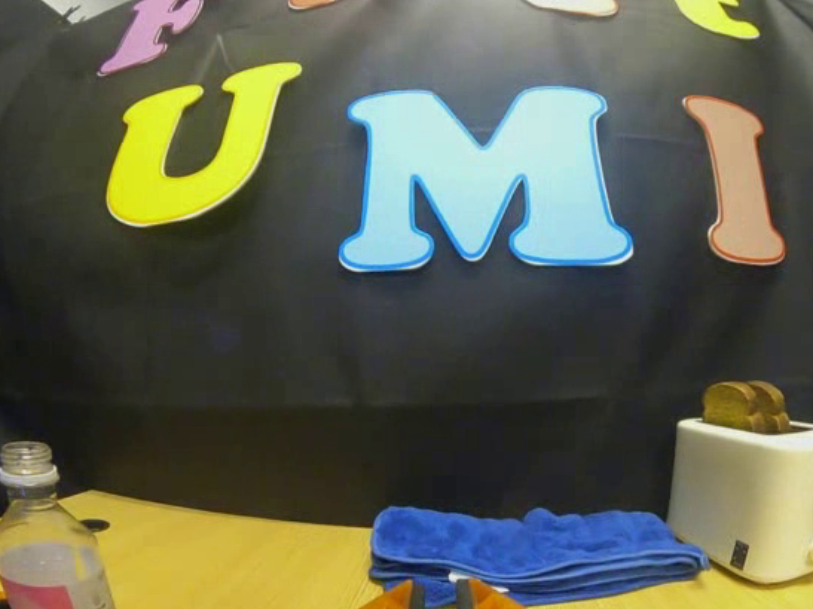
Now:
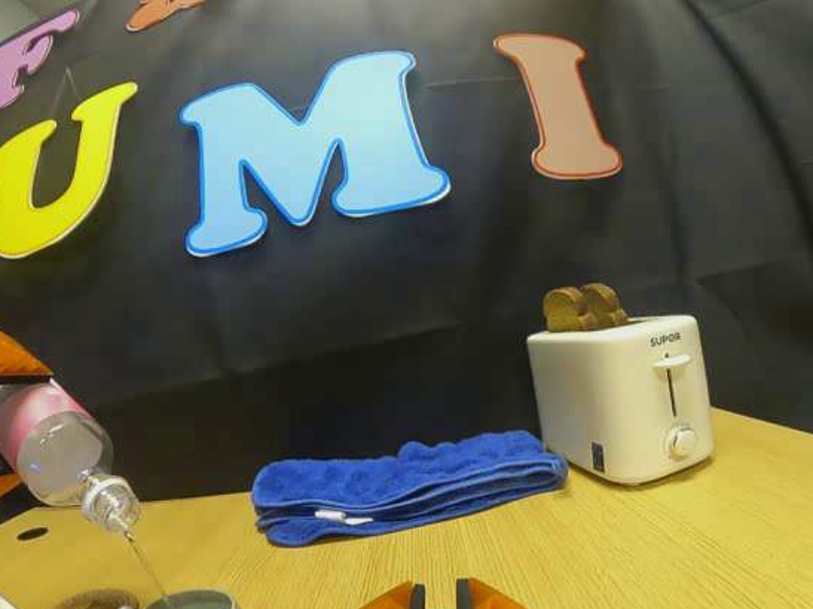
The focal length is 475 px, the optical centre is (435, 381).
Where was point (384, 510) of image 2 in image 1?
[522, 582]
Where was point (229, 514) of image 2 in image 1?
[334, 552]
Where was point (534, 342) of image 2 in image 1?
[686, 429]
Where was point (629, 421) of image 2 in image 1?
[781, 526]
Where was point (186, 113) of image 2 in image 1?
[355, 110]
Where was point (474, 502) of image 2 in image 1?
[614, 585]
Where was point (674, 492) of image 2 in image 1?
[801, 593]
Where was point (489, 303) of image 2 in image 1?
[643, 379]
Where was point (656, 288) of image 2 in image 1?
[794, 388]
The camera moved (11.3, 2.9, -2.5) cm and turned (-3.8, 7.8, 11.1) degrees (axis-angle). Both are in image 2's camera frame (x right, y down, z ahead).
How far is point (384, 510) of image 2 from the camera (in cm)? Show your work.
Match in image 1: (522, 582)
Lens distortion: too large to triangulate
Depth ≈ 44.7 cm
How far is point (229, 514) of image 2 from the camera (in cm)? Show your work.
Match in image 1: (334, 552)
Lens distortion: too large to triangulate
Depth ≈ 54.5 cm
